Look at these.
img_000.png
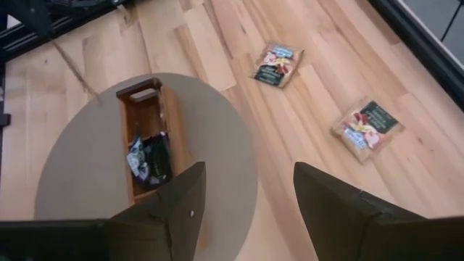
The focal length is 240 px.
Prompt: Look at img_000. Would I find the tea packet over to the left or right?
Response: right

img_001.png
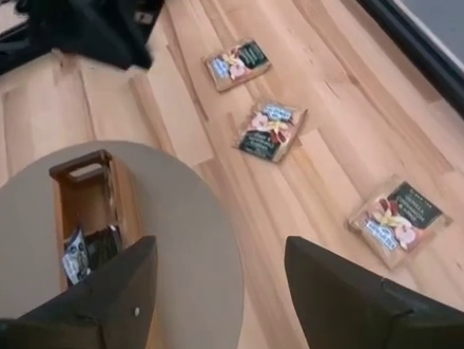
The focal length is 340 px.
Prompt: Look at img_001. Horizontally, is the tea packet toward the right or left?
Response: right

